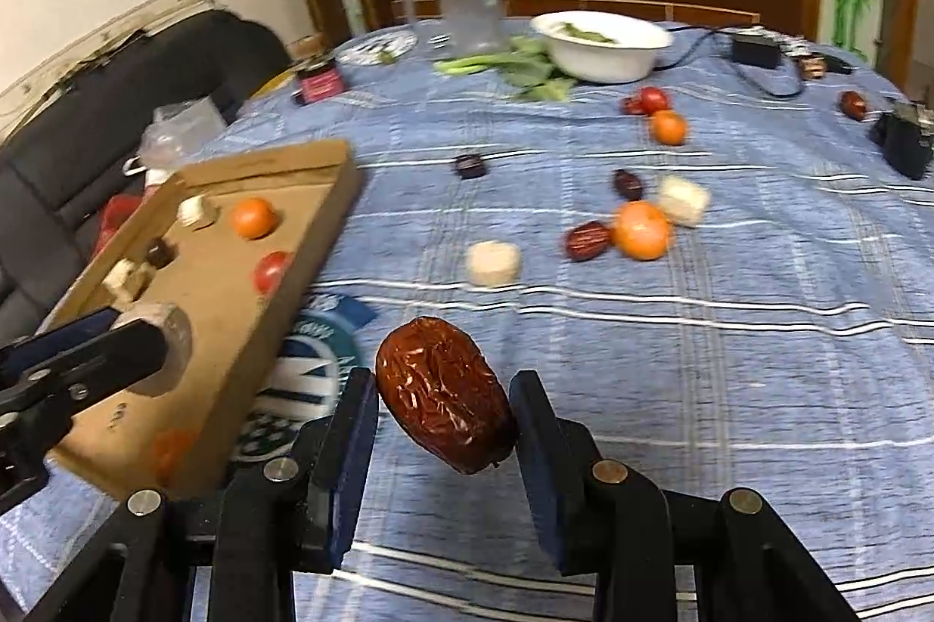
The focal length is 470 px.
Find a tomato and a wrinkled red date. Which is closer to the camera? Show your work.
Tomato: pixel (271, 266), depth ≈ 27.8 cm
Wrinkled red date: pixel (439, 388), depth ≈ 11.0 cm
Depths: 11.0 < 27.8
Closer to the camera: wrinkled red date
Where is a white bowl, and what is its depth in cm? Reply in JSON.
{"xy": [620, 61], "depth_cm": 40.6}
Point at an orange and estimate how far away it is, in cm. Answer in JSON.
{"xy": [641, 228], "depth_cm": 24.7}
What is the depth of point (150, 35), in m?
1.077
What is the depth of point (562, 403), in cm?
20.5
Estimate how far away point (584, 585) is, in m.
0.139
